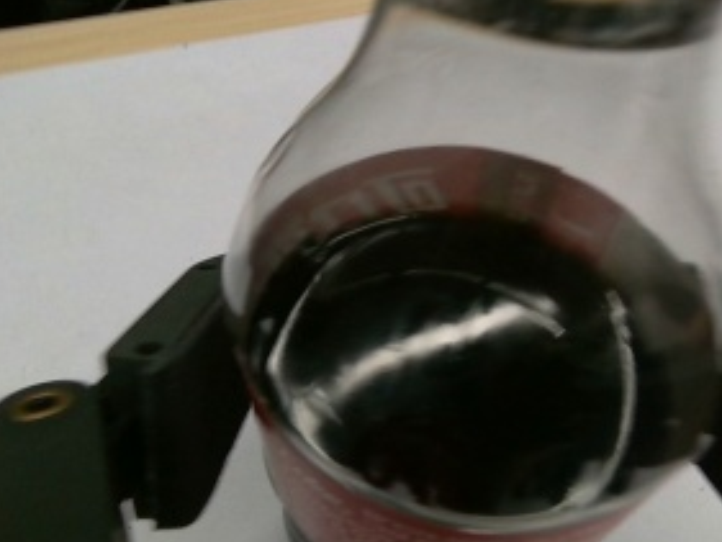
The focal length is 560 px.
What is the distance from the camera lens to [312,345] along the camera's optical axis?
69mm

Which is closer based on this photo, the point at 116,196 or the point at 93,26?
the point at 116,196

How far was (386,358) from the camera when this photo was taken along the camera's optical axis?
0.07 metres

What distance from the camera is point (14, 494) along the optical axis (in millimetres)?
58

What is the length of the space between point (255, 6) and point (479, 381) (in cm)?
38.7

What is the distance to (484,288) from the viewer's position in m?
0.07

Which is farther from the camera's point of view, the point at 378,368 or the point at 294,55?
the point at 294,55

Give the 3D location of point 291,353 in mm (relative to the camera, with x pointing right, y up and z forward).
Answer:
(-8, -10, 70)

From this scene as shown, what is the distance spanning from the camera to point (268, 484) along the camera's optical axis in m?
0.15

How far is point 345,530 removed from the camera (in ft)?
0.24

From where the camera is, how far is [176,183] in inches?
9.18

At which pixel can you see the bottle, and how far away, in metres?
[479, 360], 0.064 metres

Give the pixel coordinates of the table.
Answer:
(16, 206)

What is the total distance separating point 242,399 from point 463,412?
0.04 m

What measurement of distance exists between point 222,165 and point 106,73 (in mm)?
99

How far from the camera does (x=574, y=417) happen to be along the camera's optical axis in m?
0.06

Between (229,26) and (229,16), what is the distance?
1.8 centimetres

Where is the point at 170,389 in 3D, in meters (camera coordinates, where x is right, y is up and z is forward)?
(-0.024, -0.015, 0.073)

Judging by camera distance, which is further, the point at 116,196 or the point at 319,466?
the point at 116,196
